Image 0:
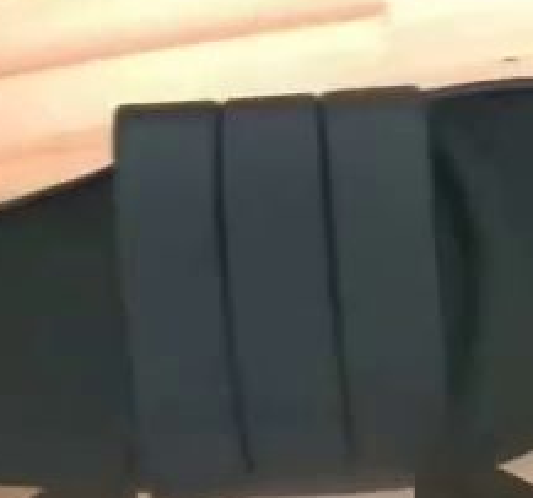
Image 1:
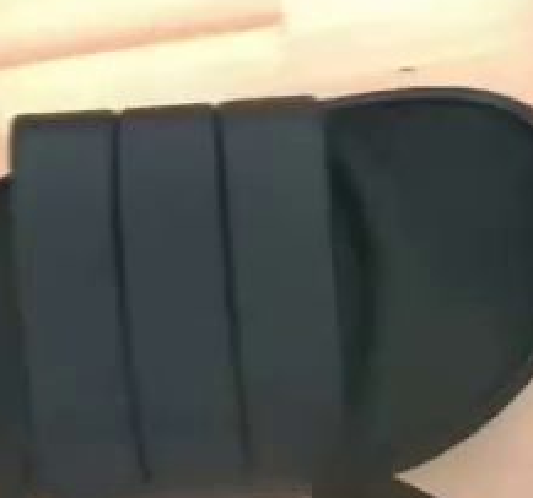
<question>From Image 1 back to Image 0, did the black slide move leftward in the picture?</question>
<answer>no</answer>
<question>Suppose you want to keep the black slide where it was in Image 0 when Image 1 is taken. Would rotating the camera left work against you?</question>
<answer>no</answer>
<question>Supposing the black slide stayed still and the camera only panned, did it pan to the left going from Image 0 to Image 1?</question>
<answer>no</answer>
